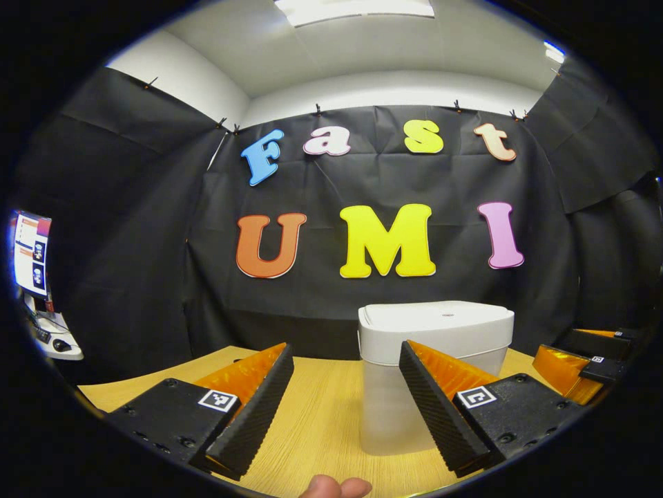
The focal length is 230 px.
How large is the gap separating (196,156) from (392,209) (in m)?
0.99

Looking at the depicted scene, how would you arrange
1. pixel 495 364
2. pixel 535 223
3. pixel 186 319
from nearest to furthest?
pixel 495 364 → pixel 535 223 → pixel 186 319

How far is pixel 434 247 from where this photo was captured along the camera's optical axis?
717mm

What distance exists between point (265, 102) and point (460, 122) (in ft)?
4.88

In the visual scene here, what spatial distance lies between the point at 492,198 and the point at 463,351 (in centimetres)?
79.9

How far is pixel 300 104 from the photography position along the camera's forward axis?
4.155 ft

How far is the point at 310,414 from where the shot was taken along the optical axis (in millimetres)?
322

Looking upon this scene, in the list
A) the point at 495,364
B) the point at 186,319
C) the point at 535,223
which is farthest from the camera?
the point at 186,319

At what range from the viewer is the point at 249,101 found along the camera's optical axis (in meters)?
1.46

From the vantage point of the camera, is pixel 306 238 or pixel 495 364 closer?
pixel 495 364

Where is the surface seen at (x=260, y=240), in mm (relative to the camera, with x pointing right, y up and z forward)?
(-281, 39, 844)

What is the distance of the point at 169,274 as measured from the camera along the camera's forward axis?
743 millimetres

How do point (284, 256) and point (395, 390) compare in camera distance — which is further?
point (284, 256)

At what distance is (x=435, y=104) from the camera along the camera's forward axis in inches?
37.40

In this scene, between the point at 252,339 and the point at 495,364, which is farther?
the point at 252,339

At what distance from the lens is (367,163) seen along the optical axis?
0.84m

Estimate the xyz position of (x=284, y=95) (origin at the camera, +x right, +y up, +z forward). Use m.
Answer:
(-0.416, 1.432, 1.366)

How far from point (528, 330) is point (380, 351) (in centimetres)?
78.3

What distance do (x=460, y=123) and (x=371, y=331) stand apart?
118.8cm

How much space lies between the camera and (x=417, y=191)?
0.78m

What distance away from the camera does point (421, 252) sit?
0.72 m

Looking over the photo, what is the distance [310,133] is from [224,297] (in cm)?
92.2

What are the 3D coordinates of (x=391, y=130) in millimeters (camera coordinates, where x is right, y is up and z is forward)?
(266, 631, 865)
